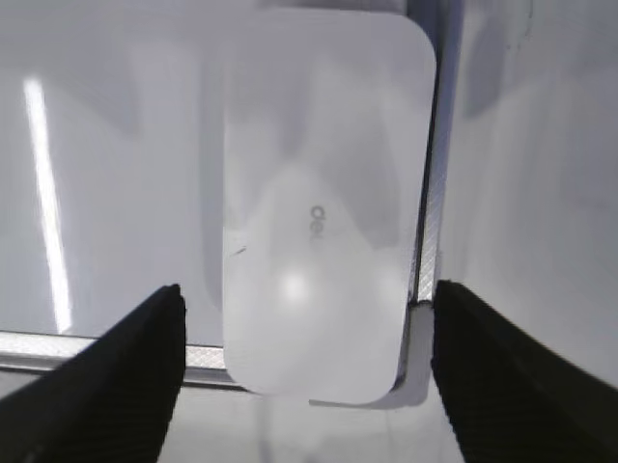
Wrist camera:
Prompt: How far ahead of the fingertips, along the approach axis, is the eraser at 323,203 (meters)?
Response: 0.045

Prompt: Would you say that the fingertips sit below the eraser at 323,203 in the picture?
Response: yes

